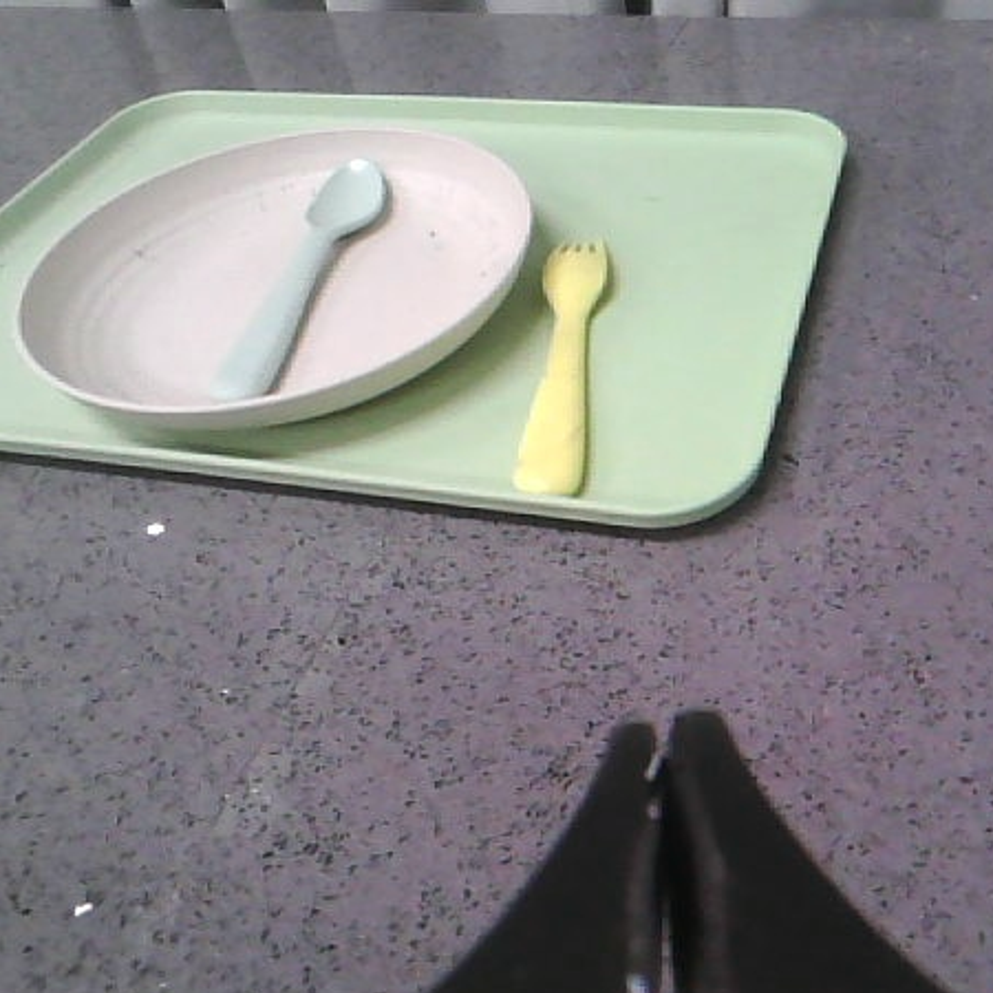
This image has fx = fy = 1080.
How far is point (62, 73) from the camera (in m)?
0.633
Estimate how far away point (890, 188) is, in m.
0.476
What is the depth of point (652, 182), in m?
0.493
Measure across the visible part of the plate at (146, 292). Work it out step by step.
Real size ≈ 19.1 cm
Edge pixels: (17, 328), (528, 235)
Size in pixels = √((528 - 17)² + (328 - 235)²) = 519 px
